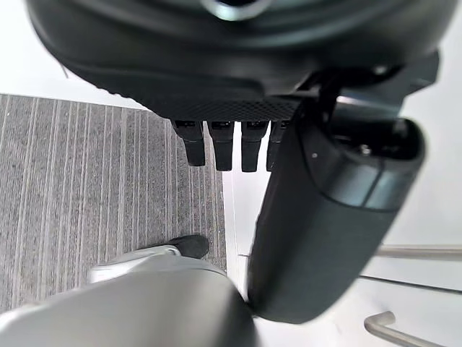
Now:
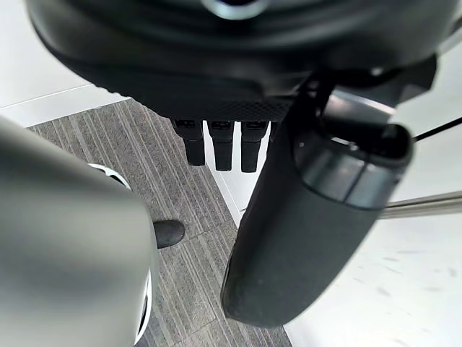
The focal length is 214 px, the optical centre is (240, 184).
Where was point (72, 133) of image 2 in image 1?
[118, 123]
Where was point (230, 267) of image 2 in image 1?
on the gripper
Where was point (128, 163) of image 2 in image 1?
[155, 169]
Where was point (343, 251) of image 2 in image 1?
on the gripper
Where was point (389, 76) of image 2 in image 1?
on the gripper
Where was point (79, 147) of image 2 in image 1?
[119, 137]
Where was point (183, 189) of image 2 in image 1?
[193, 211]
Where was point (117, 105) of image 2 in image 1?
hidden
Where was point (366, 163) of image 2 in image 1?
on the gripper
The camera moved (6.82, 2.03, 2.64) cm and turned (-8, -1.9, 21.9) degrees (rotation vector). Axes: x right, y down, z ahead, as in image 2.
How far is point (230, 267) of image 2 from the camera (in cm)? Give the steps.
In image 1: it moves with the camera, so can't triangulate
Estimated depth ≈ 6.9 cm
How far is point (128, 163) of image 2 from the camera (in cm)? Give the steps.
In image 1: (155, 169)
Lens distortion: small
With the camera's turn undone = (155, 169) rotated by (8, 1.9, -21.9) degrees = (157, 171)
Shift in x = 157 - 128 = 29 px
Pixels from centre = 157 - 240 = -83 px
Depth = (focal length × move right - pixels from centre × move ahead) / shift = (214 × 6.82 - (-83) × 2.64) / 29 = (1459.48 - (-219.12)) / 29 = 1678.6 / 29 = 57.9 cm
